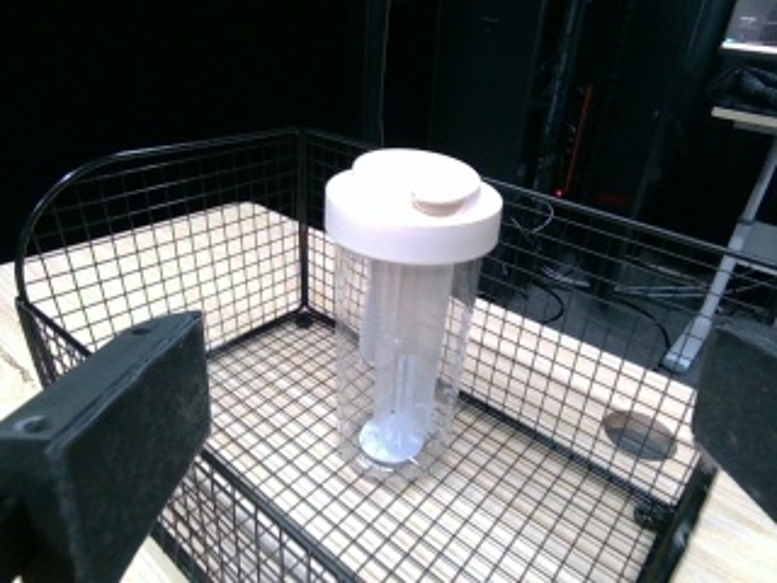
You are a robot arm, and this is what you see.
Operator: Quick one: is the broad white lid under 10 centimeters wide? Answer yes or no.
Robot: Yes
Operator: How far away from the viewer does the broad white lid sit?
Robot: 22.7 centimeters.
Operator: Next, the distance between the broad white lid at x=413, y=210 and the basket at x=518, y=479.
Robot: I'd say 19.2 centimeters.
